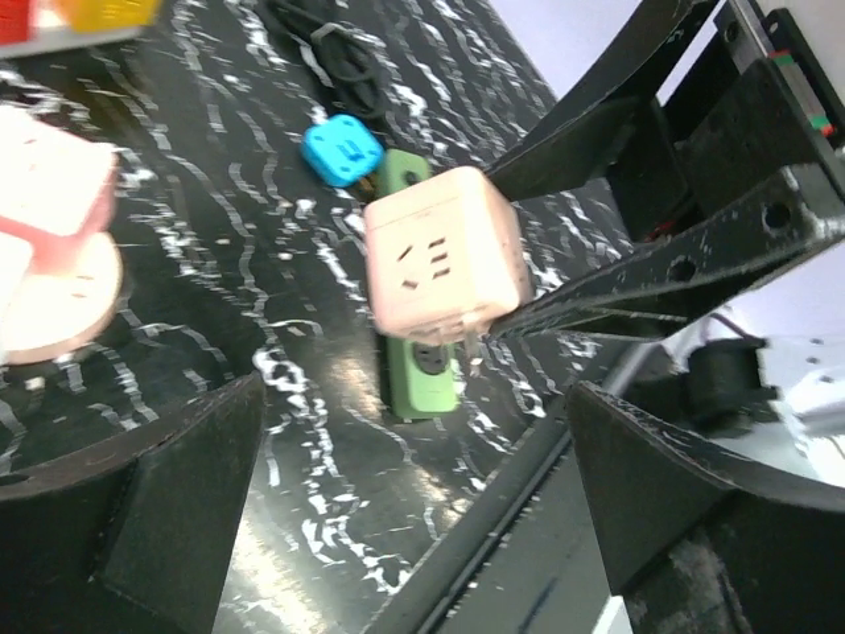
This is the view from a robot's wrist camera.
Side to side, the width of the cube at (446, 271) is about 6.8 cm.
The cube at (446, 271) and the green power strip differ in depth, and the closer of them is the cube.
